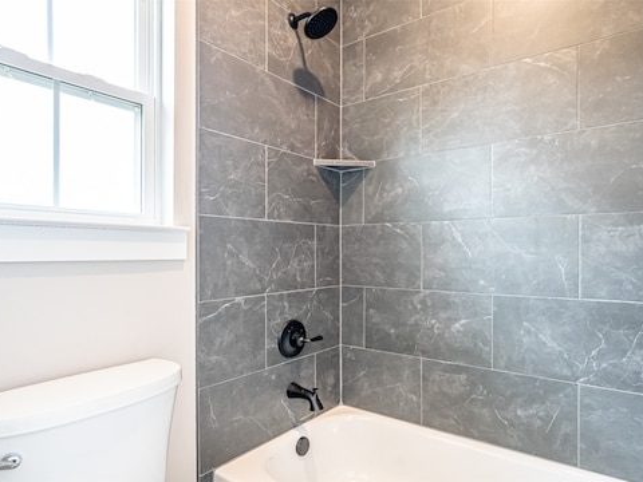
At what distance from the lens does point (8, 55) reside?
1076 millimetres

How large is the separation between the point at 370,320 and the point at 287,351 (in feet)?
1.47

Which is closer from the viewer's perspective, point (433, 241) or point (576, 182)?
point (576, 182)

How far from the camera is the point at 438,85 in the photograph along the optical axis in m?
1.68

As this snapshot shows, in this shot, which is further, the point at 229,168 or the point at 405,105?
the point at 405,105

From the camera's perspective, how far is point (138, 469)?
3.45 feet

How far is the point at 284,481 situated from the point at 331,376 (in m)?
0.50

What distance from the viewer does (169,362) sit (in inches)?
47.9

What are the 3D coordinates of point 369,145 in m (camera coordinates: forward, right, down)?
(1.90, 0.24, -0.48)

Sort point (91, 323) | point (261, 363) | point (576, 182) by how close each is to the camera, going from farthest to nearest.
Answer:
1. point (261, 363)
2. point (576, 182)
3. point (91, 323)

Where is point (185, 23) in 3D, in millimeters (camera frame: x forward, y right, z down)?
(1347, -455, -738)

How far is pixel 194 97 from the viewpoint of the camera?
1.39m

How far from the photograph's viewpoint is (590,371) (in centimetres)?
132

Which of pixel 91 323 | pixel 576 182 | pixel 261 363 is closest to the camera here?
pixel 91 323

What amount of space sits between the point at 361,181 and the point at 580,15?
1096 millimetres

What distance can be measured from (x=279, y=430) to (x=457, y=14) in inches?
77.7

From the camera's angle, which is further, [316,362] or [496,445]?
[316,362]

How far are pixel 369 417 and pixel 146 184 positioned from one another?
1424mm

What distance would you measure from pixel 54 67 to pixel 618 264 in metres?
1.89

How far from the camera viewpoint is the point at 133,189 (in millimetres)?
1334

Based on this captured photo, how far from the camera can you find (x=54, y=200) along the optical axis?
116cm

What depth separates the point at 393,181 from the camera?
1817 millimetres

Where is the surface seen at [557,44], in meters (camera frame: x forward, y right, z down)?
(1.39, 0.90, -0.75)
